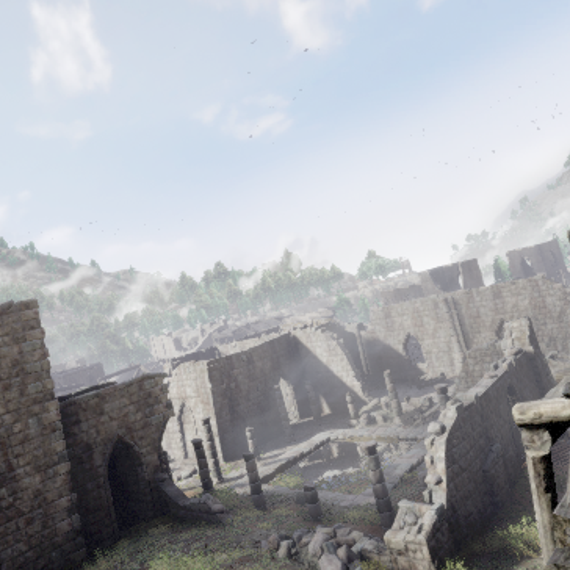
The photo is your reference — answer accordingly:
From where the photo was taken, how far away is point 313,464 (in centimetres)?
3198

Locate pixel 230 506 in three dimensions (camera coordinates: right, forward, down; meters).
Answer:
(-2.67, 24.85, 10.39)

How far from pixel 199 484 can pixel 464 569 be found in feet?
67.3

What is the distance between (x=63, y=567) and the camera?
1972cm

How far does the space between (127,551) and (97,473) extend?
12.3 ft

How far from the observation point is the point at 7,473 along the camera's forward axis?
61.6 ft

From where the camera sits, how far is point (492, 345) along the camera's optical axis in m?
33.3

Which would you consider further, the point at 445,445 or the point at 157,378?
the point at 157,378

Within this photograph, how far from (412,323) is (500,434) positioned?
25552 millimetres

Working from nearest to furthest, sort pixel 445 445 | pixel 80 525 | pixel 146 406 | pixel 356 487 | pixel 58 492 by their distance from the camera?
pixel 445 445
pixel 58 492
pixel 80 525
pixel 146 406
pixel 356 487

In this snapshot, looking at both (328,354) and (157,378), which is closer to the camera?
(157,378)

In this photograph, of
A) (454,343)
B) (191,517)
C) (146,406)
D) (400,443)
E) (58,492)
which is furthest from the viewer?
(454,343)

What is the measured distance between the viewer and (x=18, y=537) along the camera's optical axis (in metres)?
18.7

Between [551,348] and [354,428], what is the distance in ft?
54.6

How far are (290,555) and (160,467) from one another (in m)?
9.28

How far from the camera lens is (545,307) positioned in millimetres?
40096

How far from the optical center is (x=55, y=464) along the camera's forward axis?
2006 cm

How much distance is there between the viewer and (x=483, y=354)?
33.8 meters

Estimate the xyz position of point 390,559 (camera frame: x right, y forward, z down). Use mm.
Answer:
(3158, 16605, 8328)

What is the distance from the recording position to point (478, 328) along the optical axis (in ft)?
143

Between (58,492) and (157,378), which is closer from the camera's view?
(58,492)

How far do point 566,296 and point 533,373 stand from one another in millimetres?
15726

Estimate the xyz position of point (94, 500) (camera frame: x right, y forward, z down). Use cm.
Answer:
(-826, 2205, 917)
